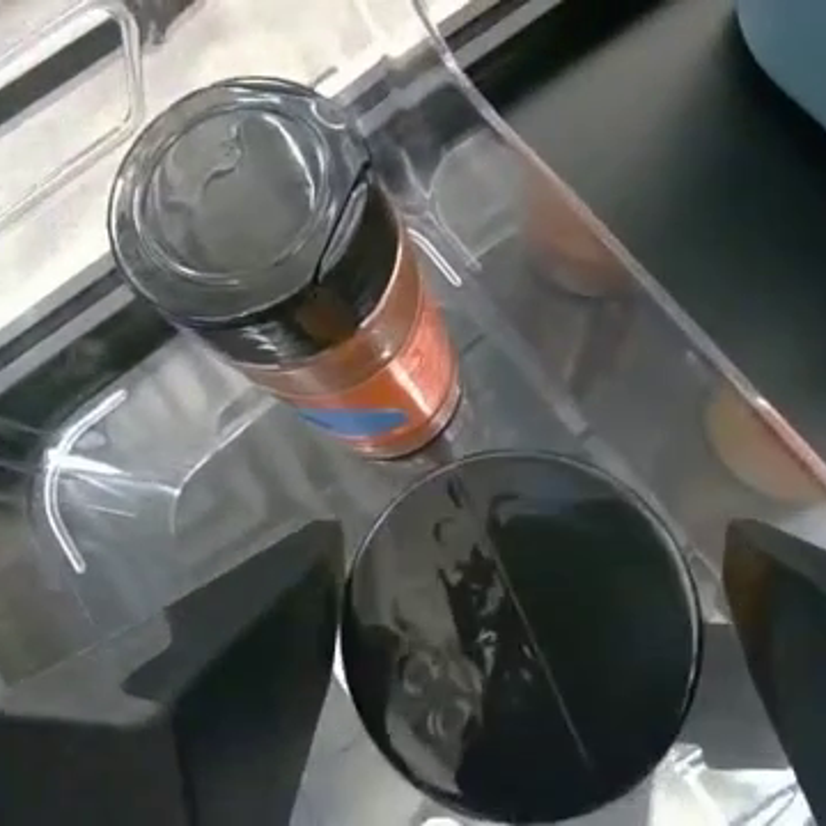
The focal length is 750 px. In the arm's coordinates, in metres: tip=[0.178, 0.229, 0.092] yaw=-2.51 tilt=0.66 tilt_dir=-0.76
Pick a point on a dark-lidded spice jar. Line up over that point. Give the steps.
Dark-lidded spice jar: at (521, 632)
Going straight down, the gripper lands at: (538, 549)
Gap right in the image: about -0.001 m
Gap up in the image: about -0.012 m
Image right, in the arm's axes = (cos(yaw), sin(yaw)) = (cos(-2.51), sin(-2.51)) = (-0.807, -0.590)
Image up, in the arm's axes = (-sin(yaw), cos(yaw)) = (0.590, -0.807)
Move = gap right * image right + gap up * image up = -0.001 * (-0.807, -0.590) + (-0.012) * (0.590, -0.807) = (-0.006, 0.010) m
New position = tip + move = (0.178, 0.229) + (-0.006, 0.010) = (0.172, 0.239) m
Distance to move = sqrt((-0.006)^2 + 0.010^2) = 0.012 m
Lined up before moving (within 0.02 m)? 0.012 < 0.02, so yes
